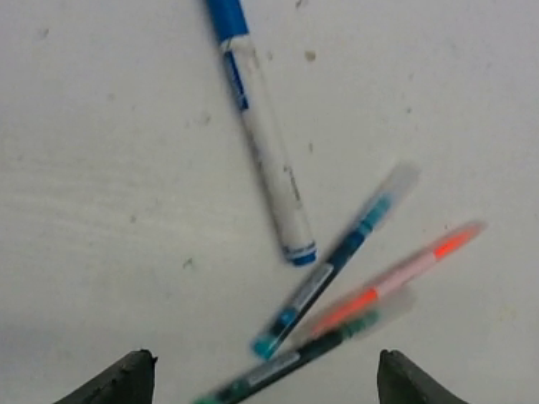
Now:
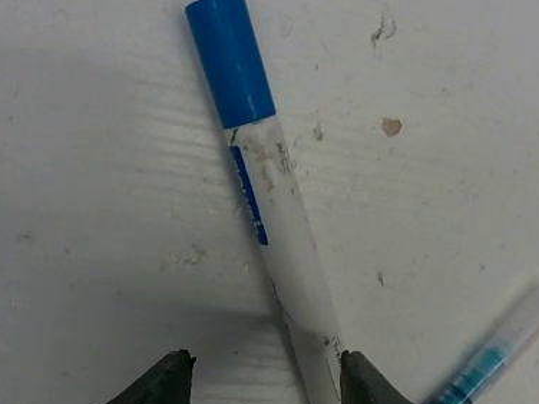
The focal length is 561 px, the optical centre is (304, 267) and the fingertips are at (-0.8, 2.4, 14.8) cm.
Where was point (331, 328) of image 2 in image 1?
[287, 162]
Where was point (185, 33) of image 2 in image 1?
out of view
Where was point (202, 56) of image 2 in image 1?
[208, 1]
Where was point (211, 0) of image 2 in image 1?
out of view
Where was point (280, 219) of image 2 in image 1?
[255, 93]
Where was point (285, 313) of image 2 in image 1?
[258, 153]
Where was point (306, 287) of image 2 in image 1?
[270, 136]
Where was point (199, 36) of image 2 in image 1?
out of view
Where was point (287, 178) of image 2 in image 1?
[258, 70]
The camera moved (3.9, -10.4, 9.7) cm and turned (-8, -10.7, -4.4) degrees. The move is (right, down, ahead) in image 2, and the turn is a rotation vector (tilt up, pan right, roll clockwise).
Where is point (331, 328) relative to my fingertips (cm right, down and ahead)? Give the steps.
Same point in image 1: (287, 162)
Lens distortion: small
Corrected for the turn = (287, 162) rotated by (8, 10.7, 4.4) degrees = (406, 79)
Parallax in y = 79 − 328 = -249 px
Pixels from centre = 79 − 267 = -188 px
Depth = (focal length × move down − pixels from centre × move ahead) / parallax = (561 × (-10.4) − (-188) × 9.7) / (-249) = (-5834.4 − (-1823.6)) / (-249) = -4010.8 / (-249) = 16.1 cm
Right of the camera = (x − centre x) × depth / focal length = (331 − 304) × 16.1 / 561 = 0.8 cm
Down from the camera = (y − centre y) × depth / focal length = (328 − 267) × 16.1 / 561 = 1.8 cm
From the fingertips = (right, down, depth) − fingertips = (0.8, 1.8, 16.1) − (-0.8, 2.4, 14.8) = (1.6, -0.6, 1.3) cm
Between the fingers? maybe
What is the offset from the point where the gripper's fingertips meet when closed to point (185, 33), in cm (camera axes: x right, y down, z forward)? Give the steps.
Same point in image 1: out of view, so can't triangulate
Depth ≈ 14.2 cm
Right of the camera = (x − centre x) × depth / focal length = (185 − 304) × 14.2 / 561 = -3.0 cm
Down from the camera = (y − centre y) × depth / focal length = (33 − 267) × 14.2 / 561 = -5.9 cm
From the fingertips = (right, down, depth) − fingertips = (-3.0, -5.9, 14.2) − (-0.8, 2.4, 14.8) = (-2.2, -8.3, -0.6) cm
Between the fingers? no
